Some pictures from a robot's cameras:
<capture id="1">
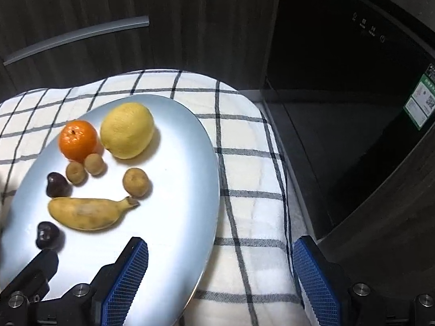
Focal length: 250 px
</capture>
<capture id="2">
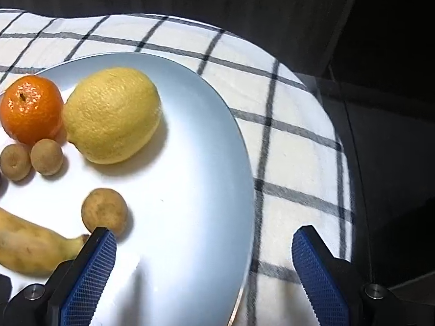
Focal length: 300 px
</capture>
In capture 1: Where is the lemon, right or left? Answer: left
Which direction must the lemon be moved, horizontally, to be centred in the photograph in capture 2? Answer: right
